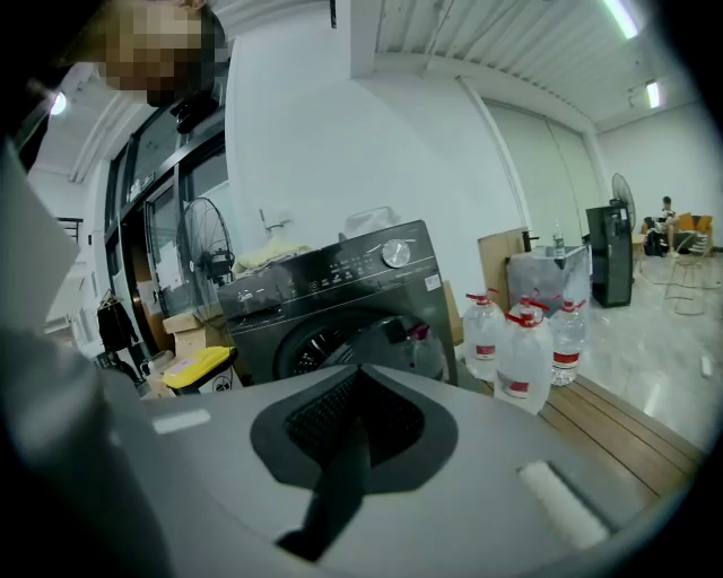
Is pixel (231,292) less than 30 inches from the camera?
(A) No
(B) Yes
B
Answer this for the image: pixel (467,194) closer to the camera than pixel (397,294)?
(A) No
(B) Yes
A
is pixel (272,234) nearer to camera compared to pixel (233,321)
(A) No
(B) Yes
A
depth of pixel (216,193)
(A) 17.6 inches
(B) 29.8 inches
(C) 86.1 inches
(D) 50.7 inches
D
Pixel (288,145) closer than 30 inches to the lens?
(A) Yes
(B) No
B
